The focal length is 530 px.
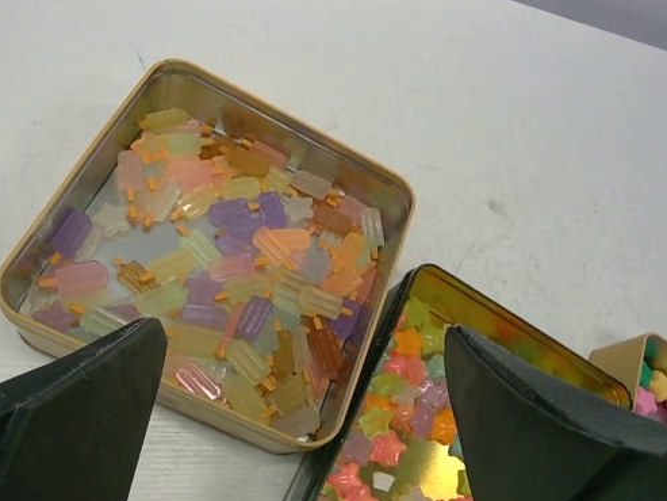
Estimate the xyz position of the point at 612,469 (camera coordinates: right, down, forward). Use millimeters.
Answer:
(34, 27, 64)

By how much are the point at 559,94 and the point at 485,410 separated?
19.62 inches

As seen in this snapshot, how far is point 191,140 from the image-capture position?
35.9cm

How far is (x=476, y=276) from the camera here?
40.8cm

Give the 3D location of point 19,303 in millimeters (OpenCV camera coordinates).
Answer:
(-167, 28, 276)

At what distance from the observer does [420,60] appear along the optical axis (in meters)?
0.48

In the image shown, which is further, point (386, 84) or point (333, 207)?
point (386, 84)

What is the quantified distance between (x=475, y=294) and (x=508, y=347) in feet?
0.19

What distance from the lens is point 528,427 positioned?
0.294ft

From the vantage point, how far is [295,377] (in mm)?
311

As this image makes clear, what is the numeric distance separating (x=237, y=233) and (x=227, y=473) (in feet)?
0.48

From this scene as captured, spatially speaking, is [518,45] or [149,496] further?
[518,45]

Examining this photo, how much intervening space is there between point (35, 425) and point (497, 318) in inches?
12.24

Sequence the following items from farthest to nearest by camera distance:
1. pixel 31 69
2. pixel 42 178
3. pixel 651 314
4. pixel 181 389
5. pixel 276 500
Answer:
pixel 651 314, pixel 31 69, pixel 42 178, pixel 276 500, pixel 181 389

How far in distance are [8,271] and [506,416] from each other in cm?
25.0

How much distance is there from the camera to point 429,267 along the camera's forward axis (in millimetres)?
328

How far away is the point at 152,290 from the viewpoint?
1.012 feet

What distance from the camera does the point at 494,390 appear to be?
107 mm

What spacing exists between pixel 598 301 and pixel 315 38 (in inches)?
12.59

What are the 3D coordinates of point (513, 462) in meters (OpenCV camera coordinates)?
(0.033, 0.039, 0.096)

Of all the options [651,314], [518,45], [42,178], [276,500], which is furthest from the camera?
[518,45]

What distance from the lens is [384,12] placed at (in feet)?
1.62

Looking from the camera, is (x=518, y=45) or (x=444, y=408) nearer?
(x=444, y=408)
